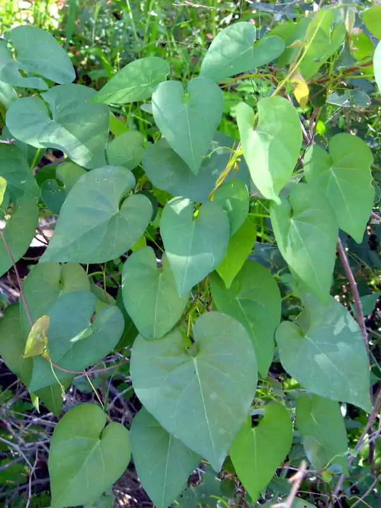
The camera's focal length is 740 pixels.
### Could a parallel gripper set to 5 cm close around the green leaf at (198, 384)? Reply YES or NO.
NO

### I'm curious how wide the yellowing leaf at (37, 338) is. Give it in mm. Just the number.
14

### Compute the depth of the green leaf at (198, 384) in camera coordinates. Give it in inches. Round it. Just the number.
21

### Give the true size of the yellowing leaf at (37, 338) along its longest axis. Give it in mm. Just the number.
32

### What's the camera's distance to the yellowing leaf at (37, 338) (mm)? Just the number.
532

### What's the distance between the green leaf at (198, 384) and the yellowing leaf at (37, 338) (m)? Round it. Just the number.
0.12

